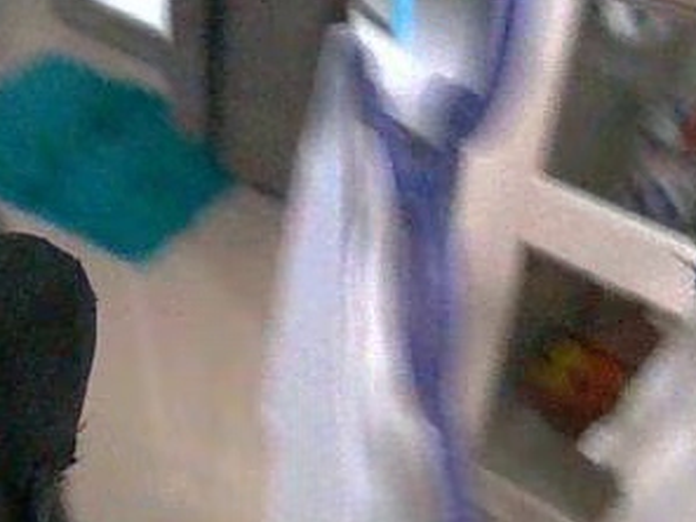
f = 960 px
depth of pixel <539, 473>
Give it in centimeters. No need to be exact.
97
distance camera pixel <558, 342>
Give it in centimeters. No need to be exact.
104
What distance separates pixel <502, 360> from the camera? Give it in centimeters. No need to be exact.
88
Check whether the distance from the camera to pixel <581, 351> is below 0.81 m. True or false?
false
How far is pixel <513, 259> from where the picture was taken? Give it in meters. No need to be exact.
0.78
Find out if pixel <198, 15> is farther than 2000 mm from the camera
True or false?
false
